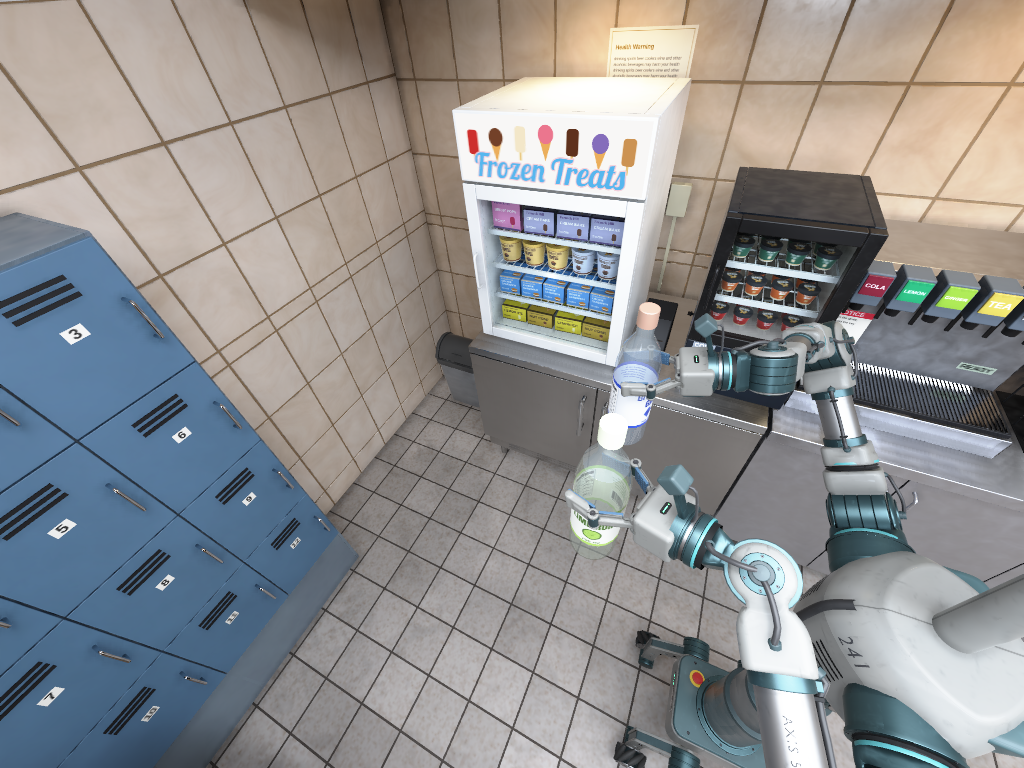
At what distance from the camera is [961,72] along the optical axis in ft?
3.820

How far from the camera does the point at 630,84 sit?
1.330 meters

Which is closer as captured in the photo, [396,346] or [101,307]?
[101,307]

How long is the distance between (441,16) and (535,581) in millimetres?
2523

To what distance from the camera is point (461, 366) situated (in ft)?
8.213

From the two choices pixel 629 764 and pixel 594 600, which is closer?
pixel 629 764

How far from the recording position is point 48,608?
964 millimetres

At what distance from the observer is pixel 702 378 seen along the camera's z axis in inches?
24.85

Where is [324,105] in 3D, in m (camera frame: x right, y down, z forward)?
(-0.753, -1.118, 1.612)

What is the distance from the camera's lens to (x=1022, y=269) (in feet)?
3.793

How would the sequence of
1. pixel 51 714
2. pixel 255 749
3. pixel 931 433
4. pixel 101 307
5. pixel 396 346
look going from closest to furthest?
pixel 101 307, pixel 51 714, pixel 931 433, pixel 255 749, pixel 396 346

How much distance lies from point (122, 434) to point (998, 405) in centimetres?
255.1

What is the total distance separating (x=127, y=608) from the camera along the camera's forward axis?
1.126 m

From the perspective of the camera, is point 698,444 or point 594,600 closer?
point 698,444

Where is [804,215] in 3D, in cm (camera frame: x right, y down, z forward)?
(77.7, -44.7, 106.6)

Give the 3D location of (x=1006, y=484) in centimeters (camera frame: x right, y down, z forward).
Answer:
(148.5, 30.2, 120.6)

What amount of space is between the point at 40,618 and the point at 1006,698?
182.6 centimetres

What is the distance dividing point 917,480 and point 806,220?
923 mm

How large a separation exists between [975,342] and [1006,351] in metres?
0.082

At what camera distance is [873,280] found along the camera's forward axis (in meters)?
1.155

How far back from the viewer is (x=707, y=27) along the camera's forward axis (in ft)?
4.365

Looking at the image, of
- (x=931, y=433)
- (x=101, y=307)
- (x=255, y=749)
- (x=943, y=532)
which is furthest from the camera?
(x=255, y=749)

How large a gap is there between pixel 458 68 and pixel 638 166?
3.805ft
